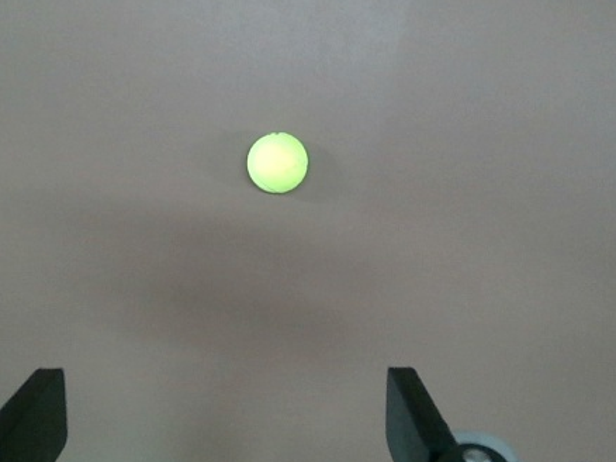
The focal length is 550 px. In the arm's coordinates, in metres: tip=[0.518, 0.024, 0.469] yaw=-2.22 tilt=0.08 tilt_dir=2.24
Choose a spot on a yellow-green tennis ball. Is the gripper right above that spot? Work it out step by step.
Yellow-green tennis ball: at (279, 158)
Going straight down, the gripper lands at: (261, 165)
Offset right in the picture ≈ 0.019 m
Offset up in the picture ≈ 0.008 m
Picture right, in the arm's axes = (cos(yaw), sin(yaw)) = (cos(-2.22), sin(-2.22)) = (-0.605, -0.797)
Picture up, in the arm's axes = (-sin(yaw), cos(yaw)) = (0.797, -0.605)
Move = offset right * picture right + offset up * picture up = 0.019 * (-0.605, -0.797) + 0.008 * (0.797, -0.605) = (-0.005, -0.020) m
New position = tip + move = (0.518, 0.024) + (-0.005, -0.020) = (0.513, 0.004) m
Distance to move = sqrt((-0.005)^2 + (-0.020)^2) = 0.021 m
Lined up (within 0.02 m)? 0.021 >= 0.02, so no
